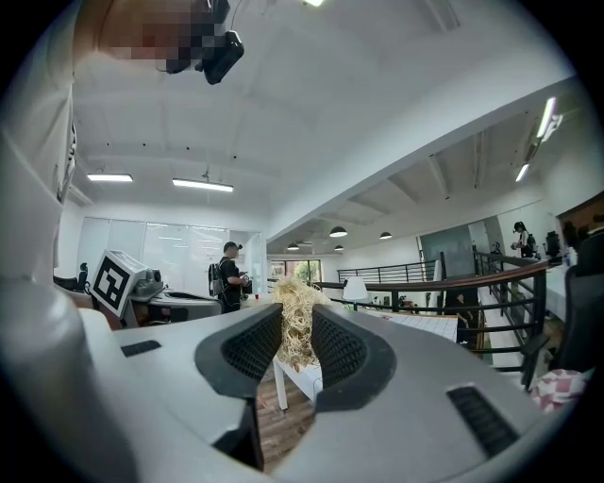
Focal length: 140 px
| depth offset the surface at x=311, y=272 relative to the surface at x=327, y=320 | 697 cm |
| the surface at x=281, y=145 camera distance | 272 cm |
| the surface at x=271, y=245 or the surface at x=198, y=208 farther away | The surface at x=271, y=245 |
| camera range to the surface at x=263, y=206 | 421 cm |
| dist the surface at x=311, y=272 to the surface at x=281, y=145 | 582 cm |
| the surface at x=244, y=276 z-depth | 202 cm |
